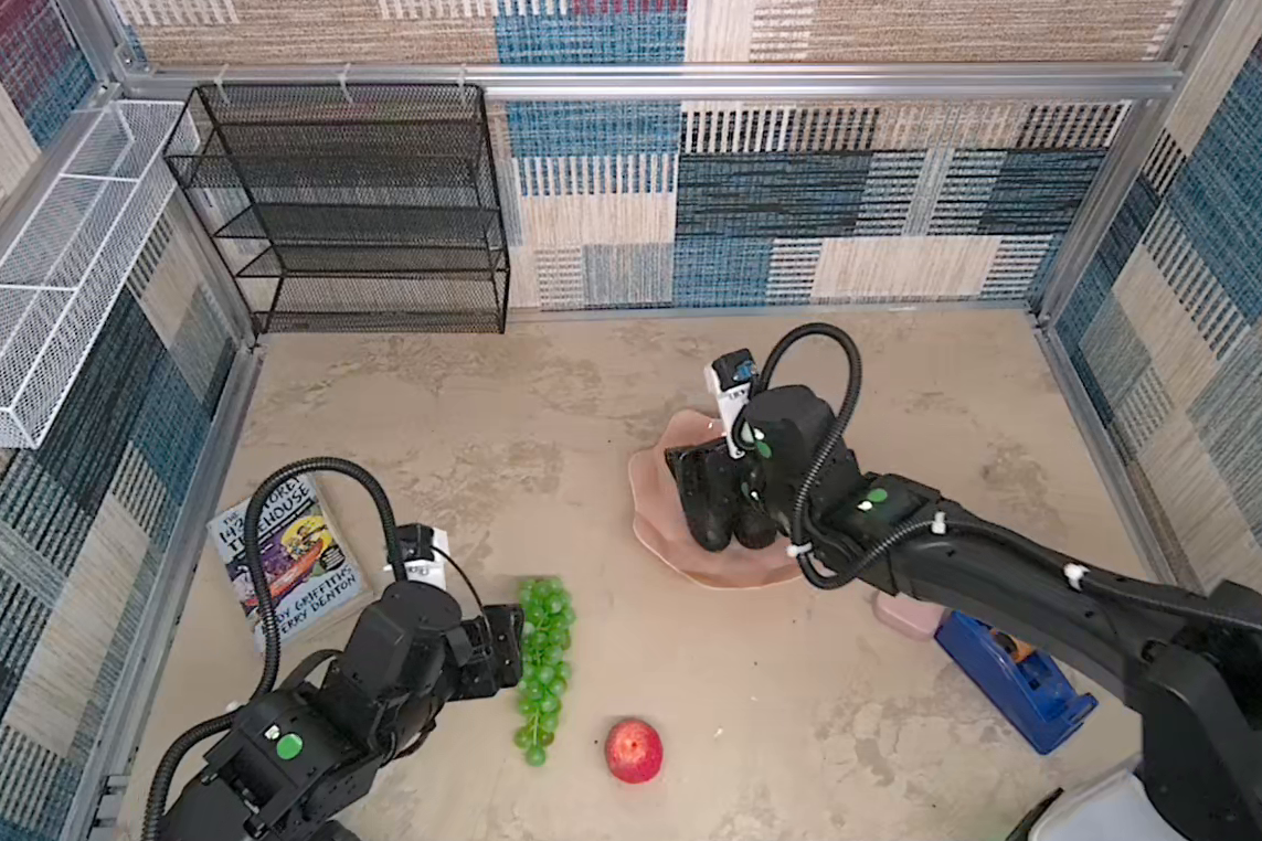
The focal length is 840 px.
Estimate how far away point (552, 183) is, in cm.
111.0
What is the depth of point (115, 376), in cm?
95.9
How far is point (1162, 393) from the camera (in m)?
1.029
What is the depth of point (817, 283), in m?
1.252
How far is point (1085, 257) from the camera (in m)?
1.176
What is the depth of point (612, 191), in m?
1.121
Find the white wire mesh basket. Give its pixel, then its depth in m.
(1, 373), 0.718 m
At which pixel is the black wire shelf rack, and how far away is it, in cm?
(337, 209), 112.9 cm
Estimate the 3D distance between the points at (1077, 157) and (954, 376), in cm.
32.0
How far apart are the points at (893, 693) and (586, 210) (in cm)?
70.5
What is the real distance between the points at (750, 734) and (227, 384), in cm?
87.2
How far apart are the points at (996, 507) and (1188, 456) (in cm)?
22.2
